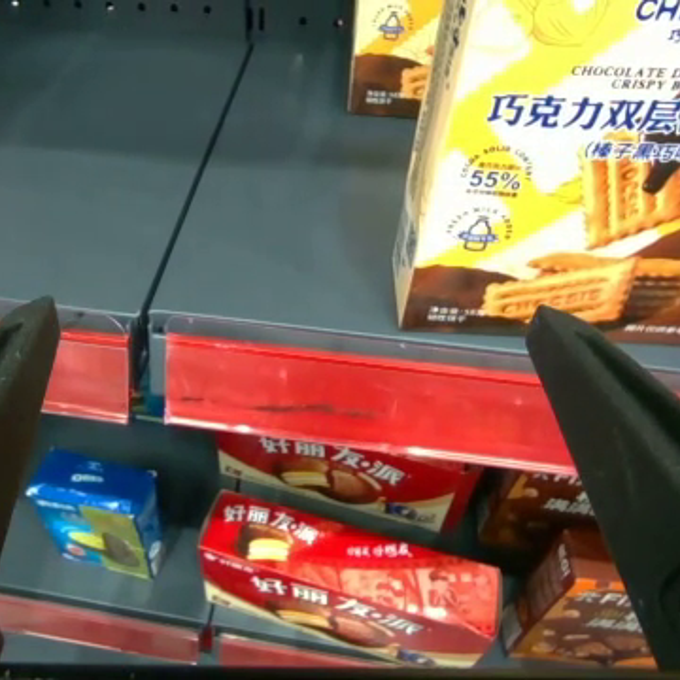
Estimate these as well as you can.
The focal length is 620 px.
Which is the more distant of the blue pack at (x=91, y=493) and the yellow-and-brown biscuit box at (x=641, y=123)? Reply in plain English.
The farther one is the blue pack.
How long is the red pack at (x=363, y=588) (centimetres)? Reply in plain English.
About 24.1 cm.
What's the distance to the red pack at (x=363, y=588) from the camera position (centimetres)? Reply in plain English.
Close to 49.5 cm.
